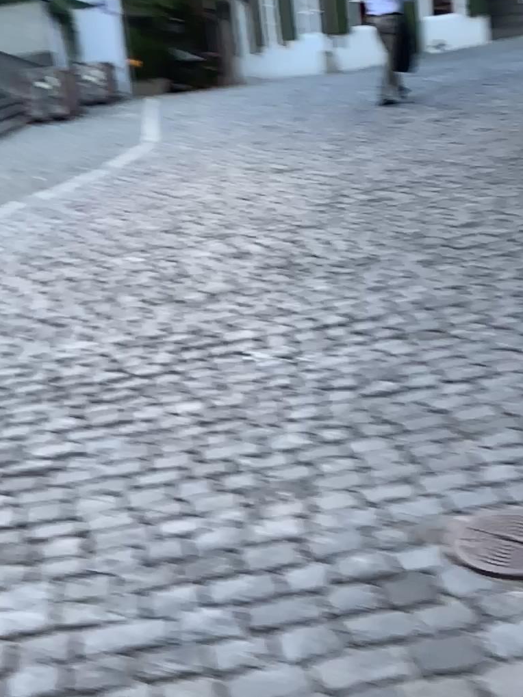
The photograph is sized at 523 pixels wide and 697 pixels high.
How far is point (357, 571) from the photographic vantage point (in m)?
2.56

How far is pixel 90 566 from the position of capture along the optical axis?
8.94 feet

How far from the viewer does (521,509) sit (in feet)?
9.05

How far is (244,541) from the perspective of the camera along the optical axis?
2778 millimetres

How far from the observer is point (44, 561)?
9.12 feet

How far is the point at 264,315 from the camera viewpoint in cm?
478

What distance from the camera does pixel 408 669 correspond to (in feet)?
7.10

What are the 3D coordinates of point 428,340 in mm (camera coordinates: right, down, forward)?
(634, -28, 4163)

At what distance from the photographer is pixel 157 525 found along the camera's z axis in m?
2.92

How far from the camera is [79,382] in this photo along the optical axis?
13.8ft
